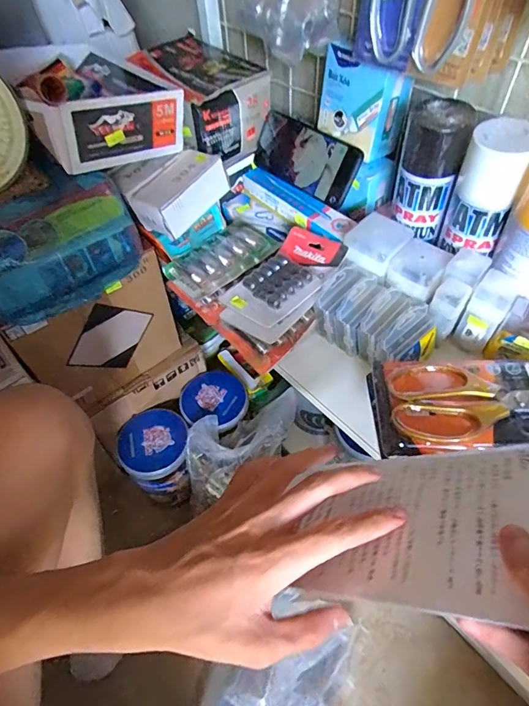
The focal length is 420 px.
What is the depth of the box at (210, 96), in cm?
61.4
